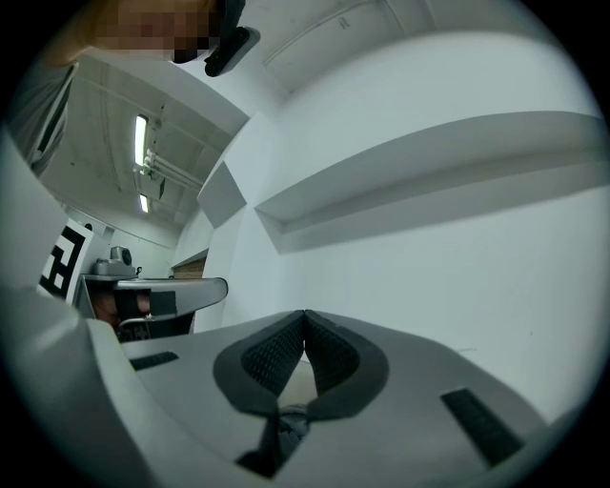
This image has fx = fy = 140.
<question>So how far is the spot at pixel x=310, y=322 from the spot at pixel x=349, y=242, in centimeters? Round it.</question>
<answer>I get 34 cm.</answer>
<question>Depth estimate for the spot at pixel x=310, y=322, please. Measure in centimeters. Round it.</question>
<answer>The camera is 9 cm from the spot at pixel x=310, y=322.</answer>
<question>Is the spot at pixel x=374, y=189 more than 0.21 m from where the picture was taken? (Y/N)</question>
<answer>Y</answer>
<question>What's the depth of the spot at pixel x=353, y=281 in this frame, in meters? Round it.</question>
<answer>I'd say 0.36 m.</answer>
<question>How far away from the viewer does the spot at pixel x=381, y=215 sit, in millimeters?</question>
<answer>Roughly 363 mm from the viewpoint.</answer>
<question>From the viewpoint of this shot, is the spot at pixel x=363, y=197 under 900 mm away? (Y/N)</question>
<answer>Y</answer>
